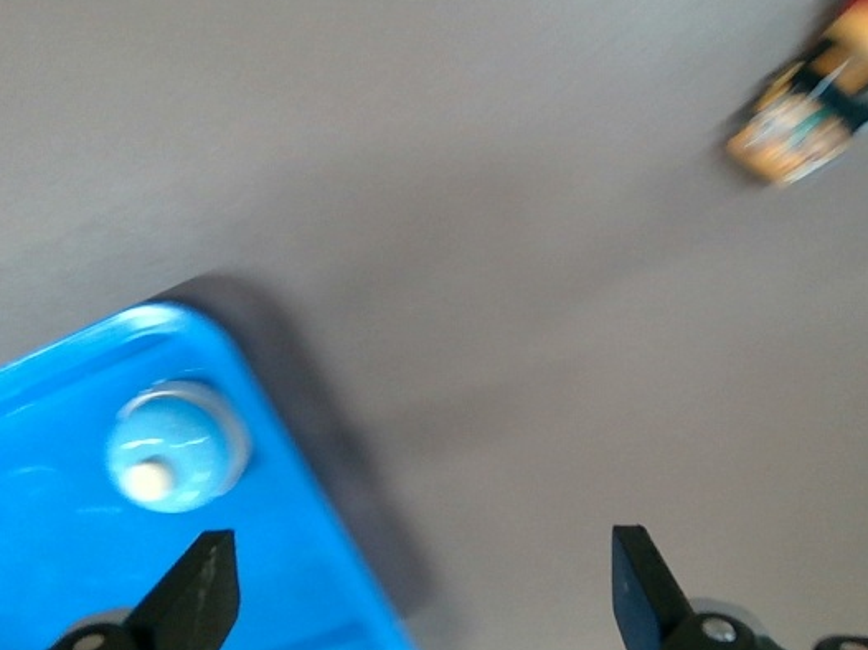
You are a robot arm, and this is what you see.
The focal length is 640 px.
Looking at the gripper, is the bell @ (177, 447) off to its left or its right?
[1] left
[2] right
1
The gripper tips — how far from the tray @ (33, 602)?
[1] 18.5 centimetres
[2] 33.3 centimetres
2
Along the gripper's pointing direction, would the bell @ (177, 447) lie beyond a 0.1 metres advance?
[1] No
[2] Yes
2
